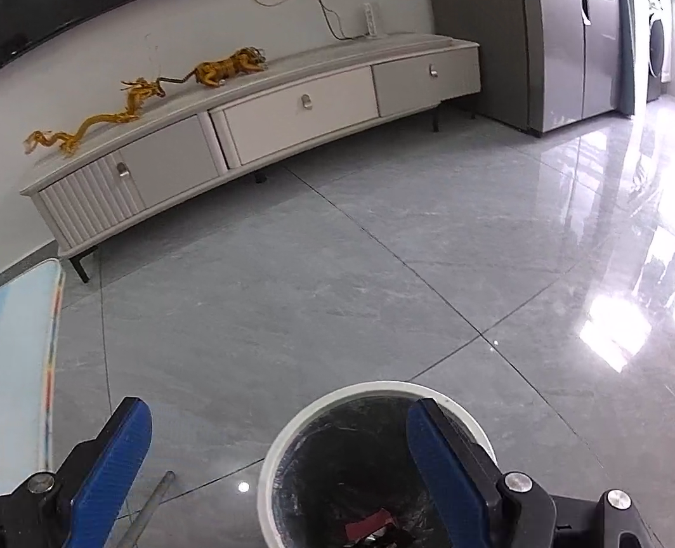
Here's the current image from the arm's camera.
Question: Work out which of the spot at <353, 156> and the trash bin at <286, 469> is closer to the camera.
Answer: The trash bin at <286, 469>.

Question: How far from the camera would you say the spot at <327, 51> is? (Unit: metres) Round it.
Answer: 1.35 m.

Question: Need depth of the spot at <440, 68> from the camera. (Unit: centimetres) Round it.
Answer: 141 cm.

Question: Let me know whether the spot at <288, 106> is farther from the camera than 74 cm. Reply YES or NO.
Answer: YES.

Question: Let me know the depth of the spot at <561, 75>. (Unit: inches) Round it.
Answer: 52 in.

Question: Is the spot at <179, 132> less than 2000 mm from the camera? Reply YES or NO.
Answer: YES.

